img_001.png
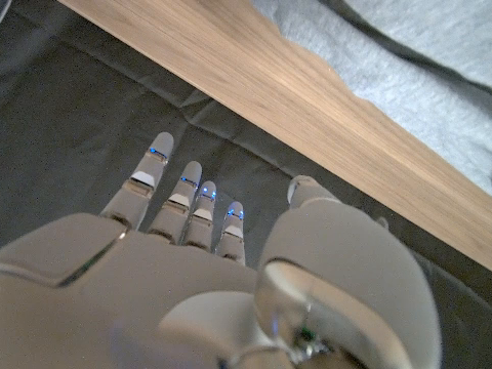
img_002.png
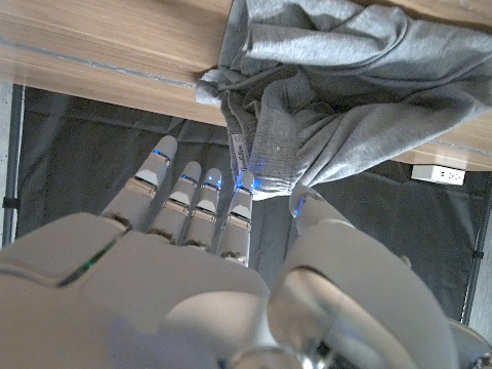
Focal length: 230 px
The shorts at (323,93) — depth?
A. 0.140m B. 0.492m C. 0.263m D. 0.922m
C. 0.263m
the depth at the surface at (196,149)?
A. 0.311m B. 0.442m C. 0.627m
C. 0.627m
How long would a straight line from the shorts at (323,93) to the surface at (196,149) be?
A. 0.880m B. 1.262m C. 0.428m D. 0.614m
C. 0.428m
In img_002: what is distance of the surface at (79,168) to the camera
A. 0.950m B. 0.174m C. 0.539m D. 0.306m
C. 0.539m
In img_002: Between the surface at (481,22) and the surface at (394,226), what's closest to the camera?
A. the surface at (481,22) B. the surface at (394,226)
A. the surface at (481,22)
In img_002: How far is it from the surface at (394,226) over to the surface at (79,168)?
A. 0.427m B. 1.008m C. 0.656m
B. 1.008m
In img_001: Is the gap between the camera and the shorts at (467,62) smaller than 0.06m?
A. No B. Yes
A. No
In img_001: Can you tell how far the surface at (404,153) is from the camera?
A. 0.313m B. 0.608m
A. 0.313m
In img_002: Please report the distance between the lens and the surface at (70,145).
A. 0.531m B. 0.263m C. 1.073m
A. 0.531m
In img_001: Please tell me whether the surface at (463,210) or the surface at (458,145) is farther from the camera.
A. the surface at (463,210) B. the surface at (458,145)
A. the surface at (463,210)
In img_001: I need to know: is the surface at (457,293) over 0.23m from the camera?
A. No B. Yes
B. Yes
